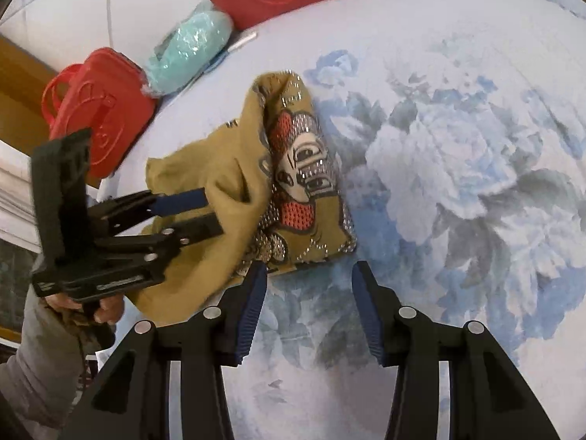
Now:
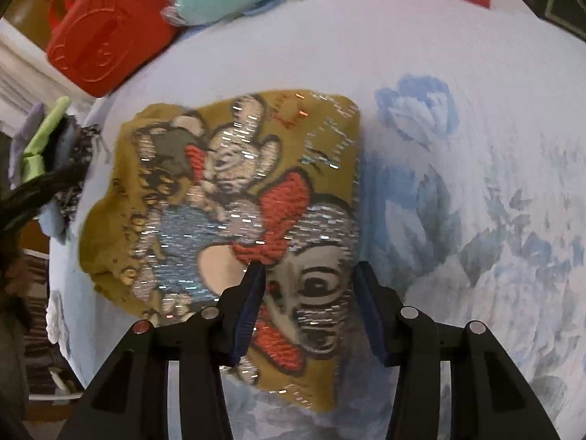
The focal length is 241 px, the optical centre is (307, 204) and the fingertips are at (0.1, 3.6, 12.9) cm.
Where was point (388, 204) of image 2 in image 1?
[332, 118]
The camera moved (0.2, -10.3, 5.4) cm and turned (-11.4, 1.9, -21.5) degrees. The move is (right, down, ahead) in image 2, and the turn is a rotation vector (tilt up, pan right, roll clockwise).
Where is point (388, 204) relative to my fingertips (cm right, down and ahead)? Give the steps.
In image 1: (332, 118)
Lens distortion: small
With the camera's turn undone = (332, 118) rotated by (11.4, -1.9, 21.5) degrees = (368, 77)
Disparity in y = 77 − 204 = -127 px
Pixels from centre = 77 − 204 = -127 px
Depth = (focal length × move down − pixels from centre × move ahead) / disparity = (241 × (-10.3) − (-127) × 5.4) / (-127) = (-2482.3 − (-685.8)) / (-127) = -1796.5 / (-127) = 14.1 cm
Right of the camera ≈ 4.9 cm
Down from the camera ≈ 0.0 cm
From the fingertips = (right, down, depth) − fingertips = (4.9, 0.0, 14.1) − (0.1, 3.6, 12.9) = (4.8, -3.6, 1.2) cm
Is that point where the fingertips would close? no
